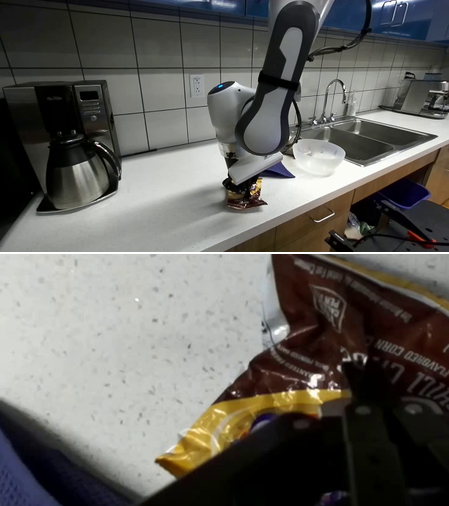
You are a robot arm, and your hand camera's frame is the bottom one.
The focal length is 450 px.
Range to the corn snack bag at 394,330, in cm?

around 15 cm

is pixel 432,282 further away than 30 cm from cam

no

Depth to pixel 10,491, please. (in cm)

around 24 cm

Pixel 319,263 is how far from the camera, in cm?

around 16 cm

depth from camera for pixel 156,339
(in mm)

around 221 mm

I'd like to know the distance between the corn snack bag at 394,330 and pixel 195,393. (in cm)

around 11 cm

